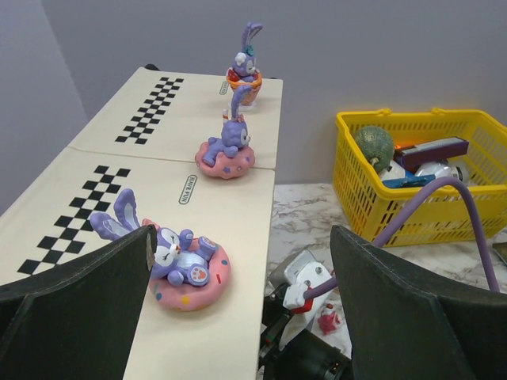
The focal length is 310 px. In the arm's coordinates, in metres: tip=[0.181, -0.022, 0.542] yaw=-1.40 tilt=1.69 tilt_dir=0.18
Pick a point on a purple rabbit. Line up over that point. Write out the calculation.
Purple rabbit: at (234, 138)
Going straight down, the gripper lands at: (239, 326)
Error right in the image ≈ -0.012 m
Error up in the image ≈ 0.167 m
Image right, in the arm's axes = (cos(yaw), sin(yaw)) = (cos(-1.40), sin(-1.40)) = (0.170, -0.985)
Image up, in the arm's axes = (-sin(yaw), cos(yaw)) = (0.985, 0.170)
Move = error right × image right + error up × image up = -0.012 × (0.170, -0.985) + 0.167 × (0.985, 0.170) = (0.162, 0.040) m
Goal = tip + move = (0.181, -0.022) + (0.162, 0.040) = (0.343, 0.018) m
Distance to move = √(0.162² + 0.040²) = 0.167 m
Lined up already (within 0.02 m)? 0.167 ≥ 0.02, so no
